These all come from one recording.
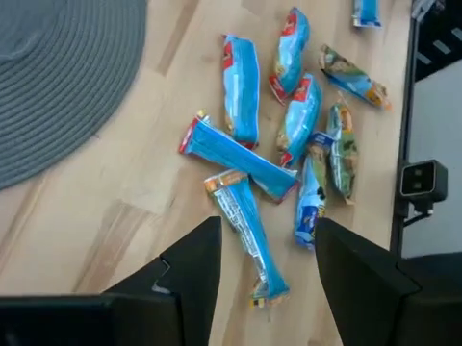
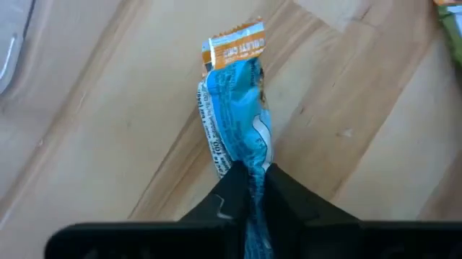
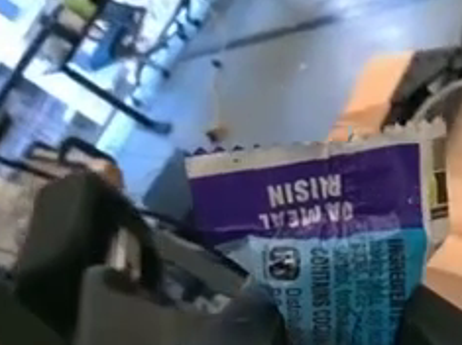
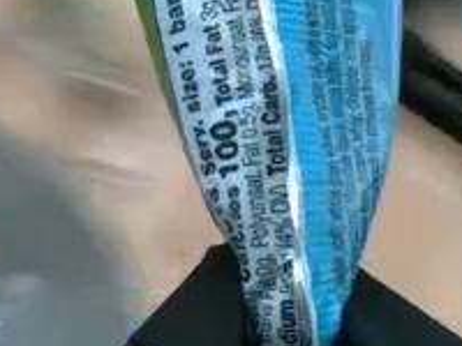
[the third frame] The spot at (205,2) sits 474.9 cm from the camera.
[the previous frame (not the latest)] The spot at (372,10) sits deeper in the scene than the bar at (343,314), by 285.2 cm.
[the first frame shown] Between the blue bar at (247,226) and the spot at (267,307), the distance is 8.5 cm.
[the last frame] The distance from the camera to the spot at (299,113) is 8.8 cm.
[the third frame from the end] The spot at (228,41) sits 9.0 cm from the camera.
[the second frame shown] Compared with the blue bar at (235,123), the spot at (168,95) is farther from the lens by 2.1 cm.
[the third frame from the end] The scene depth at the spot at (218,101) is 9.4 cm.
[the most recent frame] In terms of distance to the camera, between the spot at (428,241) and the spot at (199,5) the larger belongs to the spot at (428,241).
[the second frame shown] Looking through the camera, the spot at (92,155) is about 11.5 cm away.
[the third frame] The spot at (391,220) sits 8.3 cm from the camera.
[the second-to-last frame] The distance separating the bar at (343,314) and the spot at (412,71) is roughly 57.3 cm.
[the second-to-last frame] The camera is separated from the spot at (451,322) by 8.0 cm.
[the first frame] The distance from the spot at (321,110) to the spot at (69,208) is 29.3 cm.
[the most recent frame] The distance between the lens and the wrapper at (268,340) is 8.7 cm.
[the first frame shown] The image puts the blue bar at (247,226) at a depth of 27.7 cm.
